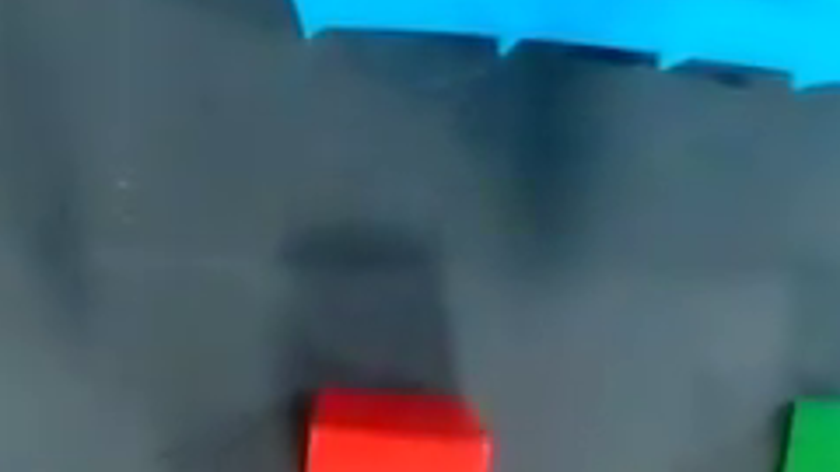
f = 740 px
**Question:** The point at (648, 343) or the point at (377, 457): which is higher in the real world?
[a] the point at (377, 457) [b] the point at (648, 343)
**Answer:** a

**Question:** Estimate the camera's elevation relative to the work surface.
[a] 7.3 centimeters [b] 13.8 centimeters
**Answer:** b

